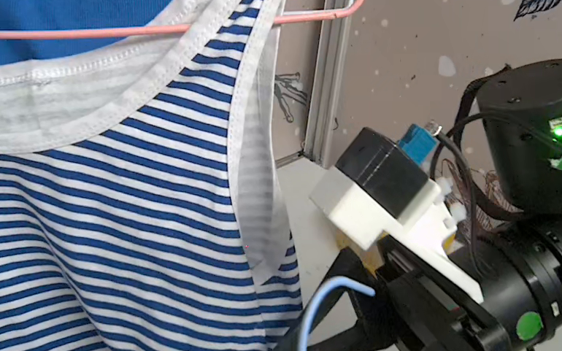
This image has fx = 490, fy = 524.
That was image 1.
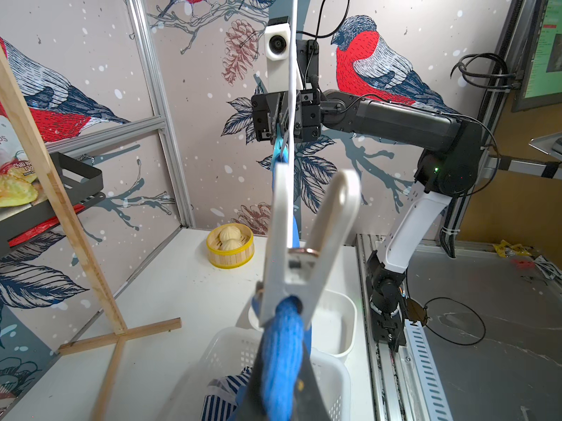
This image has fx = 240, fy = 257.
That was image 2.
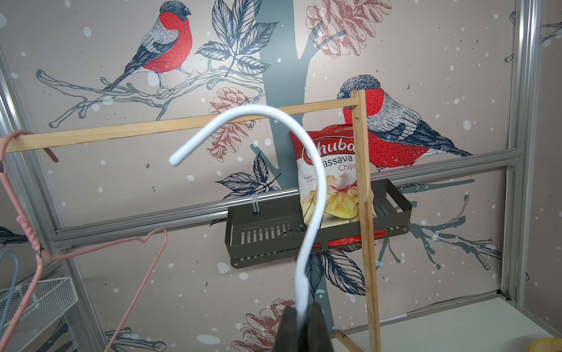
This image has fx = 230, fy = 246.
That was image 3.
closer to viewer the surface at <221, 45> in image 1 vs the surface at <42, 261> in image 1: The surface at <221, 45> in image 1.
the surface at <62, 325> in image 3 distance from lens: 58.5 centimetres.
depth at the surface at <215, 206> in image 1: 28.0 centimetres.
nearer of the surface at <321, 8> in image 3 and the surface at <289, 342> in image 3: The surface at <289, 342> in image 3.
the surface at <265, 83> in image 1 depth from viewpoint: 27.5 centimetres.
